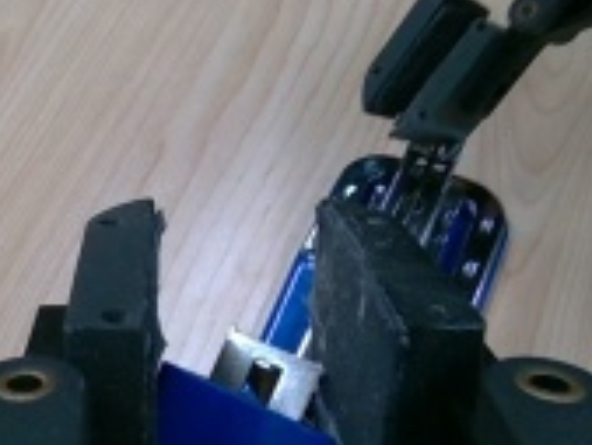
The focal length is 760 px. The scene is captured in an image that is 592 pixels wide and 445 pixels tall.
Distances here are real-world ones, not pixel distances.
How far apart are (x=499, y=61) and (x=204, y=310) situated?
112mm

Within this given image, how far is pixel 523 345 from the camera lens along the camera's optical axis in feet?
0.790

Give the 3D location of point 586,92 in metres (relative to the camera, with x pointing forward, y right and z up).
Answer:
(0.306, 0.105, 0.048)

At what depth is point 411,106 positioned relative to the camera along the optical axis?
0.228 metres

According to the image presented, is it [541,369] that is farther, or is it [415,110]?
[415,110]

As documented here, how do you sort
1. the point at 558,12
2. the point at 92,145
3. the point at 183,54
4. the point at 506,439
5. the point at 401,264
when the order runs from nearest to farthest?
the point at 506,439
the point at 401,264
the point at 558,12
the point at 92,145
the point at 183,54

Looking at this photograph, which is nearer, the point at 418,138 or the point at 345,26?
the point at 418,138

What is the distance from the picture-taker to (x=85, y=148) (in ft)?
0.931

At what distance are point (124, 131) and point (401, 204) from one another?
112mm

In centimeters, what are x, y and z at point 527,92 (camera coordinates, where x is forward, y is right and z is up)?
(30.6, 8.4, 4.8)

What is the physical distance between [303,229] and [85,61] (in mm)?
124

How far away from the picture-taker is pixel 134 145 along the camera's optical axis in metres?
0.285

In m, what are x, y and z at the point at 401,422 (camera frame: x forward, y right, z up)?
(0.082, 0.011, -0.021)

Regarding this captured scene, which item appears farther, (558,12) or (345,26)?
(345,26)

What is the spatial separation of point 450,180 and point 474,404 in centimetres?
17.3

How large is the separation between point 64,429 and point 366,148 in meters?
0.231

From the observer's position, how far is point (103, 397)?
3.07 inches

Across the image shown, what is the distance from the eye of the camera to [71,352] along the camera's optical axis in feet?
0.252

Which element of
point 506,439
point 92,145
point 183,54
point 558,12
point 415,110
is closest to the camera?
point 506,439

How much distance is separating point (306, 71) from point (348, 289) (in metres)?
0.224

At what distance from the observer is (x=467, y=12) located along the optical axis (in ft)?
0.739

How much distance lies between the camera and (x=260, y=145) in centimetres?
28.7

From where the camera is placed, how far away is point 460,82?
218 mm
